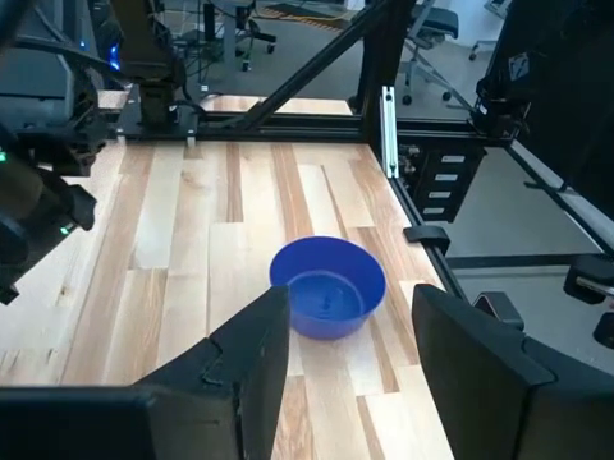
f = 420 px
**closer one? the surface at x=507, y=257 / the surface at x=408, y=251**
the surface at x=408, y=251

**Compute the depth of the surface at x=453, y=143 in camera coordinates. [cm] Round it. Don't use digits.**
seventy-nine centimetres

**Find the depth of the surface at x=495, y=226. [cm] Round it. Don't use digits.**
two hundred eighteen centimetres

